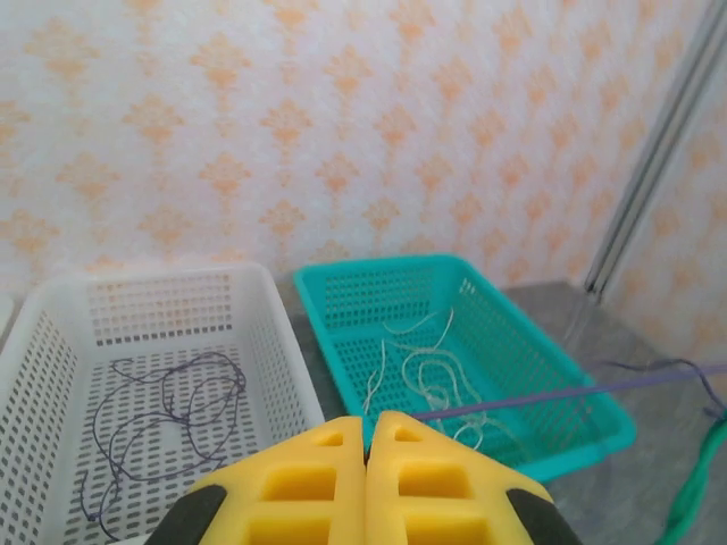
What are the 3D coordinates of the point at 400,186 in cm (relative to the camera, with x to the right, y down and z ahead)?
(5.9, -12.1, 62.5)

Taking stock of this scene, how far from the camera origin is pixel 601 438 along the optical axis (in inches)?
17.18

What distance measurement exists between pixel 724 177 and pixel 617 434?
0.507m

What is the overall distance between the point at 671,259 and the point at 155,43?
831 millimetres

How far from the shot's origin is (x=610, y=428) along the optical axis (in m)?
0.430

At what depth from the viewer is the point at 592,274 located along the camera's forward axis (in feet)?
2.880

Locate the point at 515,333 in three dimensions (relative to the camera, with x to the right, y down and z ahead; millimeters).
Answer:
(195, 74, 552)

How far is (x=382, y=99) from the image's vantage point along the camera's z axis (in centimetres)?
54.9

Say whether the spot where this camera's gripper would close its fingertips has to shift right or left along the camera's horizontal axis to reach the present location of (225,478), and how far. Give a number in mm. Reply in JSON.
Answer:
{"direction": "left", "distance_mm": 21}

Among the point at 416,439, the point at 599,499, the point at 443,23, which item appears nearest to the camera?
the point at 416,439

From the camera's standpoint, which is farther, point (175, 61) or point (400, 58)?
point (400, 58)

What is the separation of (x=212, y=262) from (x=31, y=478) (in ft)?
0.963

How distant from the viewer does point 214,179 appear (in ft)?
1.732

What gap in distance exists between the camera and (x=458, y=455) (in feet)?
0.240

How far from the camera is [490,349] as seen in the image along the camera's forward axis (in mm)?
589

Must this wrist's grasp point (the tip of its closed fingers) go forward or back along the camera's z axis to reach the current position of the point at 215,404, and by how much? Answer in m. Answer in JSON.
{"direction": "forward", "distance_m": 0.411}

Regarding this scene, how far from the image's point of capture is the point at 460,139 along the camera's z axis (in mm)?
619

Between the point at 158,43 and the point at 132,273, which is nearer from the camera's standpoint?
the point at 158,43

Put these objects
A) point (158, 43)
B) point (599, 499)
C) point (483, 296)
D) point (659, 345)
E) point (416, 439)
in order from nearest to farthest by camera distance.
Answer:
point (416, 439)
point (158, 43)
point (599, 499)
point (483, 296)
point (659, 345)

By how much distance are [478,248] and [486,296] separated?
0.523ft

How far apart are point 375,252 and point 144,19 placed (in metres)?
0.398

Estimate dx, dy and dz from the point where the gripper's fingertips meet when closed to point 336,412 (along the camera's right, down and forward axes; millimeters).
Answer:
(-25, 124, 416)

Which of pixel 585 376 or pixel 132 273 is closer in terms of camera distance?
pixel 585 376

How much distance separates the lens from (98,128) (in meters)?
0.458

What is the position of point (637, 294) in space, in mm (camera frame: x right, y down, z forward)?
(519, 39, 823)

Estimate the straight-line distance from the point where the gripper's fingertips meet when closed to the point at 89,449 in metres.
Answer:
0.461

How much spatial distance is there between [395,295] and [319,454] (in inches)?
23.10
